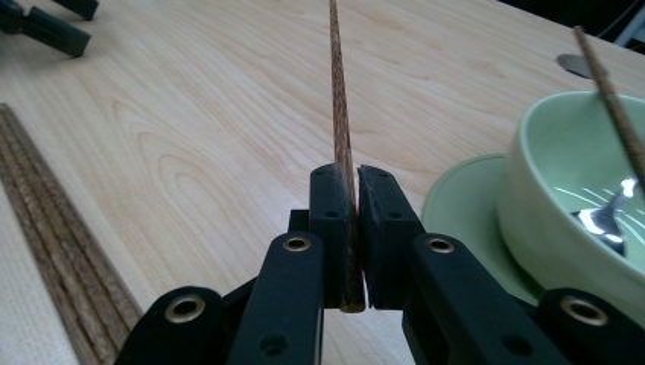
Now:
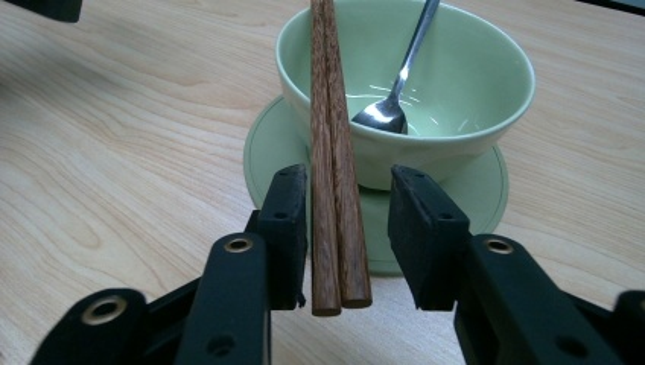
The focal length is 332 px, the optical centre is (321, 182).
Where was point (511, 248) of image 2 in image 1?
on the gripper
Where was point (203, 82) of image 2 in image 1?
[371, 133]
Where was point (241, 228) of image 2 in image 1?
hidden
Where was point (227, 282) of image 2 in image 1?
on the gripper
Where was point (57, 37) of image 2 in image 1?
[235, 57]
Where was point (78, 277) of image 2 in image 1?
hidden
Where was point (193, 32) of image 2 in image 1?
[359, 74]
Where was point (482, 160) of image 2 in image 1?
out of view
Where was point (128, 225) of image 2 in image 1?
hidden
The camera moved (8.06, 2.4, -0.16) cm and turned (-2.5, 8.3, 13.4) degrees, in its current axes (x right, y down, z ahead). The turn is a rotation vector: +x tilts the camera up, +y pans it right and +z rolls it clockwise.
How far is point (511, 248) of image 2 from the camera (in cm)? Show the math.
Match in image 1: it moves with the camera, so can't triangulate
Depth ≈ 6.8 cm
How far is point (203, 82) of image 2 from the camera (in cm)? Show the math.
Match in image 1: (371, 133)
Lens distortion: small
With the camera's turn undone = (371, 133) rotated by (2.5, -8.3, -13.4) degrees = (309, 114)
Disparity in x = 309 - 203 = 106 px
Pixels from centre = 309 - 321 = -12 px
Depth = (focal length · move right - pixels from centre · move ahead) / disparity = (332 · 8.06 - (-12) · (-0.16)) / 106 = (2675.92 - 1.92) / 106 = 2674 / 106 = 25.2 cm
